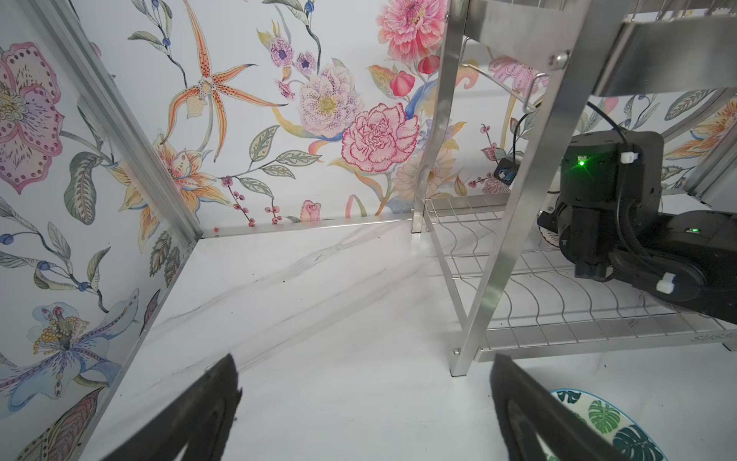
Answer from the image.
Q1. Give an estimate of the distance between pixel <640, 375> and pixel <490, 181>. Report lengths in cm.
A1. 39.2 cm or so.

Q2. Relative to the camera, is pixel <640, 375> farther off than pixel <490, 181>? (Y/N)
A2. N

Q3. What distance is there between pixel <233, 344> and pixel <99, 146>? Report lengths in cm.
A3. roughly 36.9 cm

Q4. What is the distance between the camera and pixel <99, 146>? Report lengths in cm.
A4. 41.7 cm from the camera.

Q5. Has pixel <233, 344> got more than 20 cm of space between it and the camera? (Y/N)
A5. Y

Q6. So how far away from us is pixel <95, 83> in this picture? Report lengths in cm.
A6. Looks like 39.1 cm.

